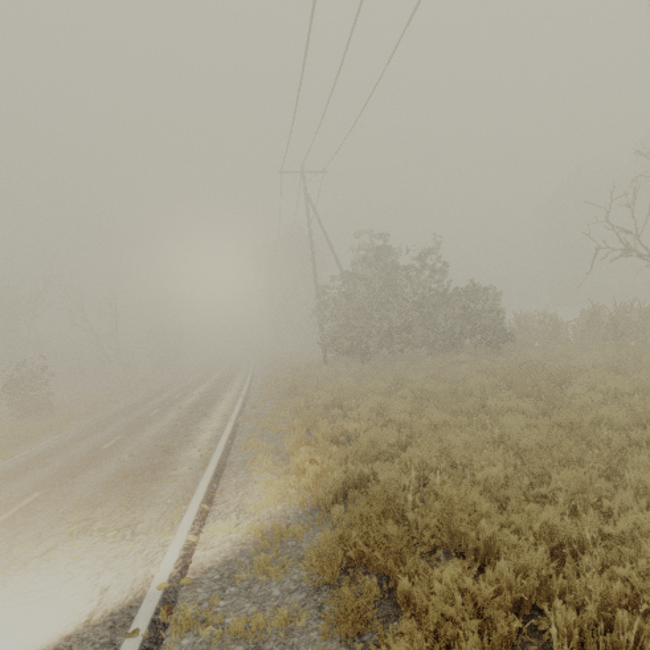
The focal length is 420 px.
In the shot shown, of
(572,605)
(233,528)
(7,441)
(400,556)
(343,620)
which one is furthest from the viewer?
(7,441)

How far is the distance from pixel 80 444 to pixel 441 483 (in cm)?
1281

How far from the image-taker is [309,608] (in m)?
4.05

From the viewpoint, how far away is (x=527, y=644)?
3105 millimetres

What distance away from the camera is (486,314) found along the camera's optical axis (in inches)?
755

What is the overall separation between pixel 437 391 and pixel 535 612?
8.84 m

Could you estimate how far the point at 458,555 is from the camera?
447 cm

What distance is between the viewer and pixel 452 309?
20.3 meters

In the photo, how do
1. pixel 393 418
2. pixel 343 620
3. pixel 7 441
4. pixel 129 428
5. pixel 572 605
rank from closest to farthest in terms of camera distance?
pixel 572 605 < pixel 343 620 < pixel 393 418 < pixel 129 428 < pixel 7 441

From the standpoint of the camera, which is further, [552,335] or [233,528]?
[552,335]

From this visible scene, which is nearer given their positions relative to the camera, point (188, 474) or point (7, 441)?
point (188, 474)

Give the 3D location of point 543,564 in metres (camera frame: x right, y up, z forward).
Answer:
(2.05, -2.25, 3.65)

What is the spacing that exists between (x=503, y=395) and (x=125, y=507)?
8.63 metres

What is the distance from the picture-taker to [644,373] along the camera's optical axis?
372 inches

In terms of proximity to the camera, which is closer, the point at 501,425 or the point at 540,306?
the point at 501,425

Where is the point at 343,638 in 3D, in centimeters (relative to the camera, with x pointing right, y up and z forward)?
(17, -280, 353)

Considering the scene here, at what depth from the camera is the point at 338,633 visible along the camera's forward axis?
3.53 meters

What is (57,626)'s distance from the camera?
427cm

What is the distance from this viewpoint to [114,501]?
7.80m
